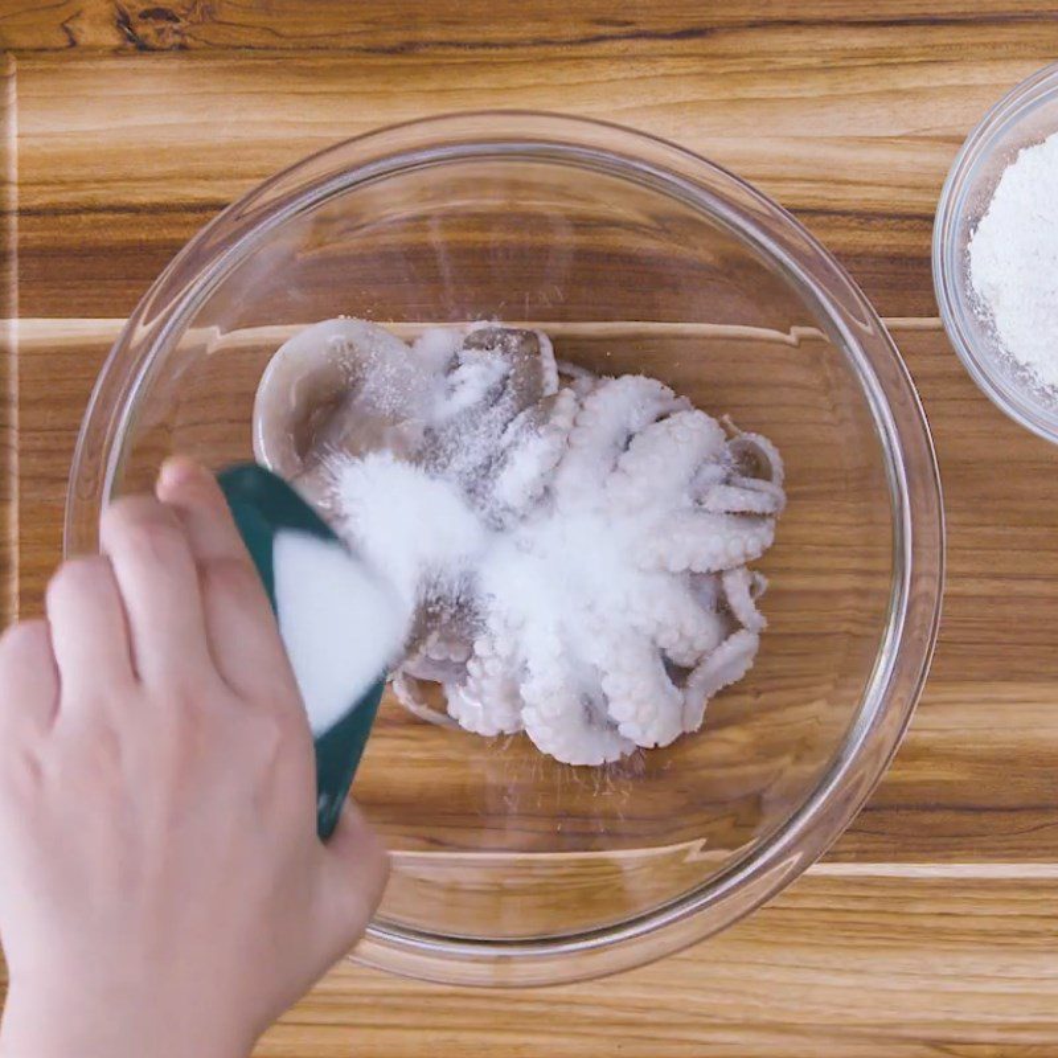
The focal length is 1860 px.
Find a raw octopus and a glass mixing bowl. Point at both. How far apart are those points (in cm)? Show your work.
Raw octopus: pixel (552, 519), depth ~ 52.0 cm
Glass mixing bowl: pixel (602, 311), depth ~ 56.4 cm
Difference across the image ~ 6.5 cm
Depth difference = 56.4 - 52.0 = 4.4 cm
Straight-line distance = sqrt(difference across the image**2 + depth difference**2) = sqrt(6.5**2 + 4.4**2) = 7.8 cm
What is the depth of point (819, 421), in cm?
55.5
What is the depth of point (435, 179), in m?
0.546
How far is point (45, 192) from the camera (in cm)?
59.7
